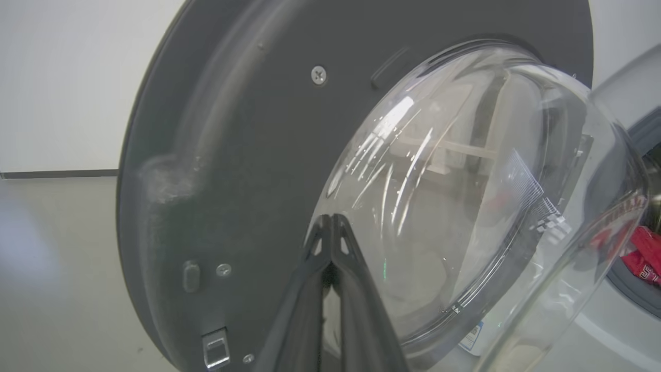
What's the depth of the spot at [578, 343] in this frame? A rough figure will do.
Roughly 40 cm

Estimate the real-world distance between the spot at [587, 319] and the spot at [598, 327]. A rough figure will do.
Roughly 2 cm

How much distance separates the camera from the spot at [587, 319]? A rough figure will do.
Roughly 39 cm

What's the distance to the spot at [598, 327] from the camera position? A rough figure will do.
Roughly 38 cm

